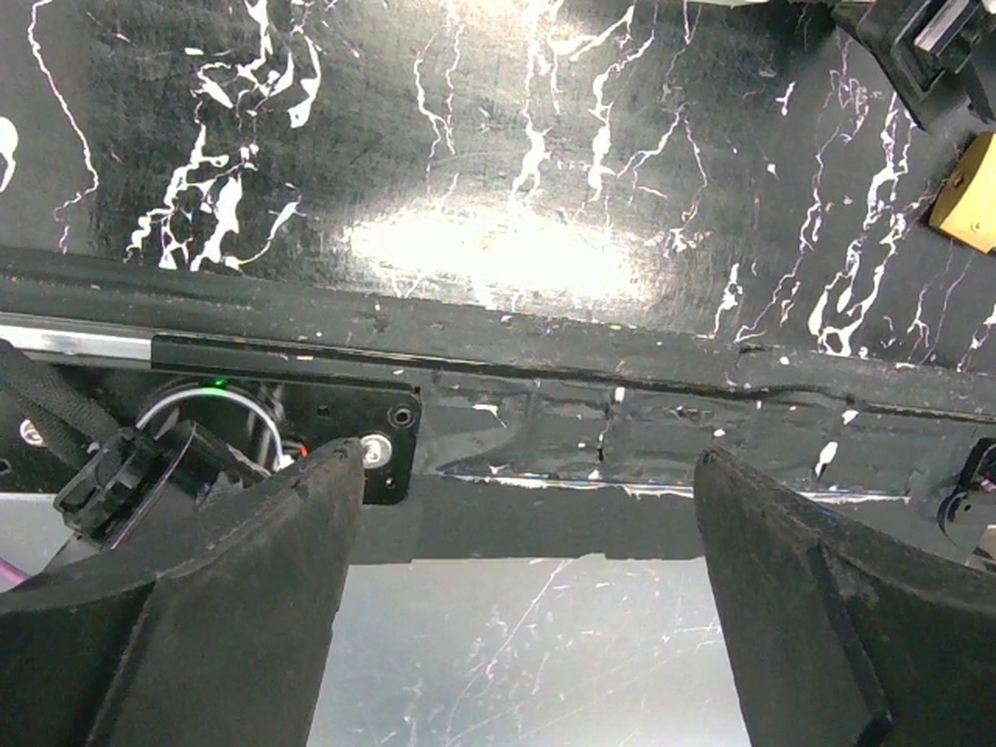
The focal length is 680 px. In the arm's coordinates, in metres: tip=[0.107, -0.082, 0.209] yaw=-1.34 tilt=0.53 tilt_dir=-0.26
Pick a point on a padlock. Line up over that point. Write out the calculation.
Padlock: pixel (995, 179)
Going straight down, the gripper lands at: (422, 255)
Offset right in the image ≈ 0.322 m
Offset up in the image ≈ 0.028 m
Image right, in the arm's axes = (cos(yaw), sin(yaw)) = (cos(-1.34), sin(-1.34)) = (0.229, -0.973)
Image up, in the arm's axes = (-sin(yaw), cos(yaw)) = (0.973, 0.229)
Move = offset right × image right + offset up × image up = 0.322 × (0.229, -0.973) + 0.028 × (0.973, 0.229) = (0.101, -0.307) m
Goal = tip + move = (0.107, -0.082) + (0.101, -0.307) = (0.208, -0.389) m
Distance to move = √(0.101² + (-0.307)²) = 0.323 m
Lined up to begin with (within 0.02 m)? 0.323 ≥ 0.02, so no
